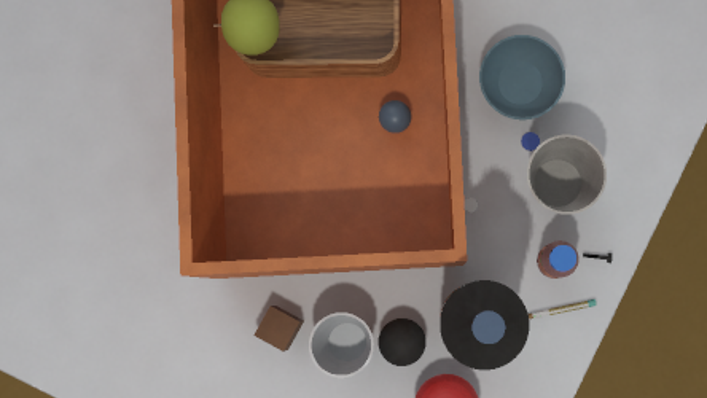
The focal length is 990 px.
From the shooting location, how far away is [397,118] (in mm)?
1178

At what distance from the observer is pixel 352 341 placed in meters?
1.194

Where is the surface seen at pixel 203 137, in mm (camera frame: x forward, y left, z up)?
(1133, 168, 69)

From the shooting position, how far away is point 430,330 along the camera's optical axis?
119.1 cm

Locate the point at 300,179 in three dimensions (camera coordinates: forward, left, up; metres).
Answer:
(1.220, 0.065, 0.024)

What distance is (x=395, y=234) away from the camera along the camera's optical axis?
1203mm

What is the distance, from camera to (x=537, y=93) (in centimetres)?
120.4

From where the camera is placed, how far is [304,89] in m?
1.231

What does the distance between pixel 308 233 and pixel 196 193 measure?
17.5 centimetres

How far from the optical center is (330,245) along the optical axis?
1.209 meters

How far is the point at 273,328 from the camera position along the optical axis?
3.834 ft

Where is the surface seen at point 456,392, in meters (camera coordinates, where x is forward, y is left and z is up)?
(1.116, -0.117, -0.221)

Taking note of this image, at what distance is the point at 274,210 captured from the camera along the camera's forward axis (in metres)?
1.219
